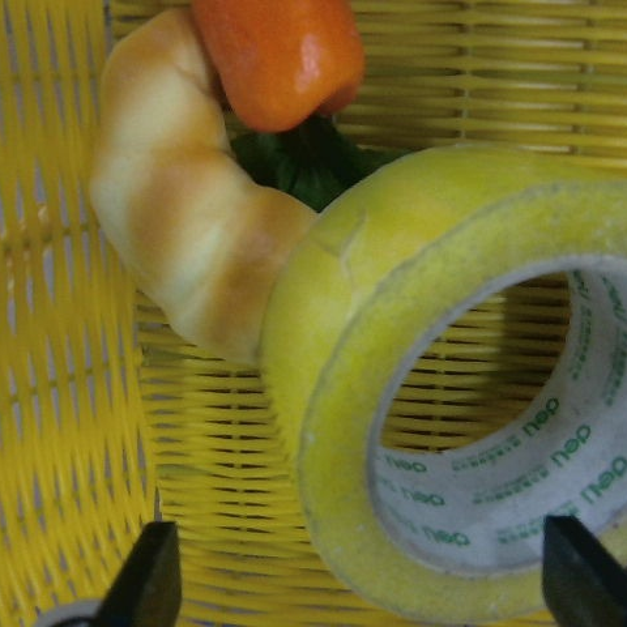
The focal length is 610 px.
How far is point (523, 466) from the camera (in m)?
0.180
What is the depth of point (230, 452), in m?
0.219
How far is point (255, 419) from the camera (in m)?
0.216
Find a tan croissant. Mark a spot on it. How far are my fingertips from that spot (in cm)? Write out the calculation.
Where the fingertips would meet: pixel (356, 532), depth: about 16.0 cm
Tan croissant: pixel (203, 238), depth: about 15.9 cm
Forward = object depth - fingertip depth = 15.9 - 16.0 = -0.1 cm
Right of the fingertips: about -4.0 cm
Down from the fingertips: about -7.7 cm
Distance = sqrt(forward^2 + right^2 + down^2) = sqrt((-0.1)^2 + (-4.0)^2 + (-7.7)^2) = 8.7 cm
